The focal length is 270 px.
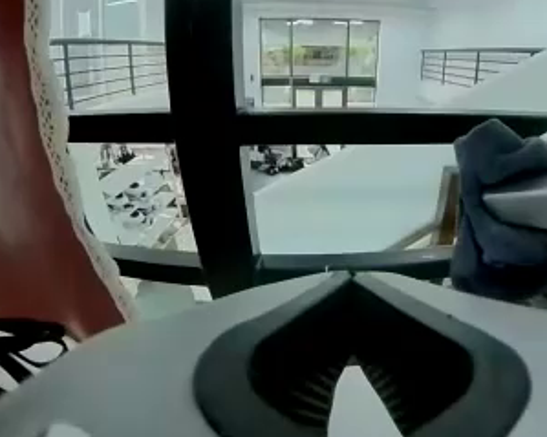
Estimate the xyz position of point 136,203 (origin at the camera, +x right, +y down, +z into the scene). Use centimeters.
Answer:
(-222.9, -16.3, 455.9)

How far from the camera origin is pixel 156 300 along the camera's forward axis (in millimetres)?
4378

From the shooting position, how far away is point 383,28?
19.086ft

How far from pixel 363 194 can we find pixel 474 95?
104.1cm

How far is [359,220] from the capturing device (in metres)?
1.973

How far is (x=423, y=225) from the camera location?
1.909m

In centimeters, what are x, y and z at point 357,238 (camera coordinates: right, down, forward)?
(61.8, 16.7, 205.5)

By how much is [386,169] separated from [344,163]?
295 mm

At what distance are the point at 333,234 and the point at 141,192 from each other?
3723 mm

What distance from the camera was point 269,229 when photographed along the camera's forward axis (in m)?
2.139

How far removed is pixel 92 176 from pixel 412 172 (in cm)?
364.1

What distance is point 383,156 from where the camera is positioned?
67.05 inches

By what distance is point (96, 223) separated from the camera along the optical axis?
11.975 ft

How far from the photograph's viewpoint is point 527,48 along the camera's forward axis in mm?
2269

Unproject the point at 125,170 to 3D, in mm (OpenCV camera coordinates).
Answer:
(-2500, -685, 4589)

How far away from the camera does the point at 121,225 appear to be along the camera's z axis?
437.5 centimetres
